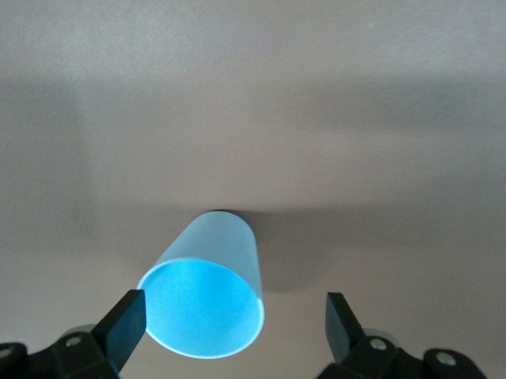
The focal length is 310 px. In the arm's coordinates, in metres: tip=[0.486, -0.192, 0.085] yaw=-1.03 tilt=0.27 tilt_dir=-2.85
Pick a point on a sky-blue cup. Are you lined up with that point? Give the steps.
Sky-blue cup: at (202, 287)
Spot straight below the gripper: (248, 237)
Gap right in the image ≈ -0.034 m
Gap up in the image ≈ -0.034 m
Image right, in the arm's axes = (cos(yaw), sin(yaw)) = (cos(-1.03), sin(-1.03)) = (0.515, -0.857)
Image up, in the arm's axes = (-sin(yaw), cos(yaw)) = (0.857, 0.515)
Move = gap right · image right + gap up · image up = -0.034 · (0.515, -0.857) + (-0.034) · (0.857, 0.515) = (-0.047, 0.012) m
Goal = tip + move = (0.486, -0.192) + (-0.047, 0.012) = (0.439, -0.180) m
Length of the move = √((-0.047)² + 0.012²) = 0.049 m
Lined up (within 0.02 m)? 0.049 ≥ 0.02, so no
